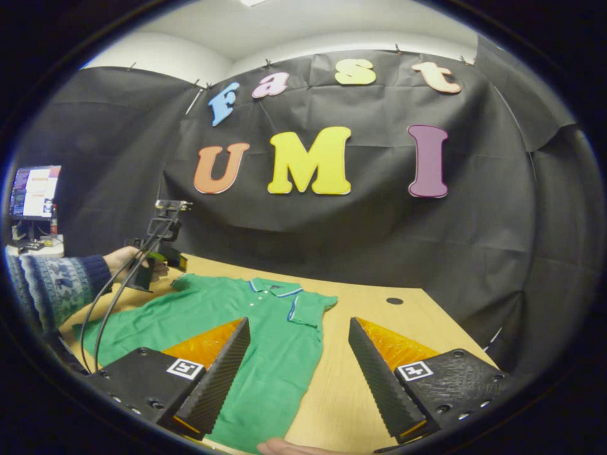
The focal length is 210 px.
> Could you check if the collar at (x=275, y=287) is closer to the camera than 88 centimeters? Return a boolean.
True
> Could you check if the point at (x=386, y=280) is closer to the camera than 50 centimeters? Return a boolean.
False
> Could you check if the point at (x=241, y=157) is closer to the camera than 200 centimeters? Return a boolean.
True
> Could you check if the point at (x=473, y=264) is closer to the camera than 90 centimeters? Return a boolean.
True
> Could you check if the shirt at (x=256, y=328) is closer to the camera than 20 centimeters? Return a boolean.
False
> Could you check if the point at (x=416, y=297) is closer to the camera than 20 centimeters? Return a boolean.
False
